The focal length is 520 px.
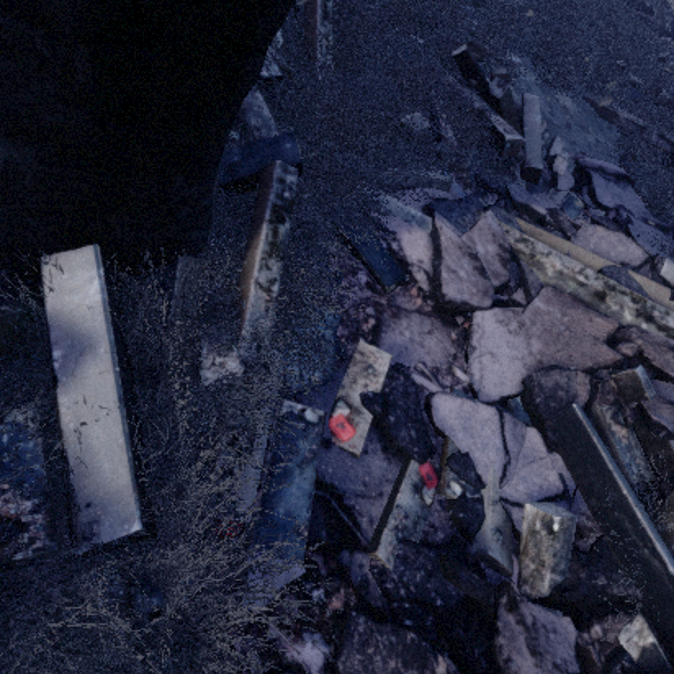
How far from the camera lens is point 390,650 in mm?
2271

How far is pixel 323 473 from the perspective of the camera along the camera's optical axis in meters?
2.62

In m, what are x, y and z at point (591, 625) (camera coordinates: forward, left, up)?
(2.71, -1.29, -1.43)

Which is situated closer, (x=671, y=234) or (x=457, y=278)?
(x=457, y=278)

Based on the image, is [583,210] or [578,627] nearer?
[578,627]

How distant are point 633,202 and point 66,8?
6.20 meters

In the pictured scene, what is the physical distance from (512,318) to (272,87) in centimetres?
251

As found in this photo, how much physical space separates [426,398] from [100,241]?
1936 mm

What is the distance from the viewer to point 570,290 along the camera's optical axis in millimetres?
4059

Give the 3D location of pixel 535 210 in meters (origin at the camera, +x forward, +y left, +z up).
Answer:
(4.59, -1.85, 1.18)

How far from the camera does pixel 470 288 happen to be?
3.63 metres

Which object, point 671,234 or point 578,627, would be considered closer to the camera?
point 578,627

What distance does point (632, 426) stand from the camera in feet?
11.2

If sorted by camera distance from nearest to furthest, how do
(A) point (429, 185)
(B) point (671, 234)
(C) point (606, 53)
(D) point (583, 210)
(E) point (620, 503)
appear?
1. (E) point (620, 503)
2. (A) point (429, 185)
3. (D) point (583, 210)
4. (B) point (671, 234)
5. (C) point (606, 53)

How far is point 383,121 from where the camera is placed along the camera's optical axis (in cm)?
407

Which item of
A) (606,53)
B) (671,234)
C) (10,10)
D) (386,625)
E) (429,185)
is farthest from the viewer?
(606,53)

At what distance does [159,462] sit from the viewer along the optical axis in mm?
2298

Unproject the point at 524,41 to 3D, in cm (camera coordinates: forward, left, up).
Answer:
(735, -288, 454)

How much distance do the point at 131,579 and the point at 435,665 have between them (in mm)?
1229

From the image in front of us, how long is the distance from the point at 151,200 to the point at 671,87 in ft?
37.8

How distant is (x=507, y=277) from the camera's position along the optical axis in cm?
392

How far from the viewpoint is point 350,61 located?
4.24 metres

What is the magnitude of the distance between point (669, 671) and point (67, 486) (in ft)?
9.08
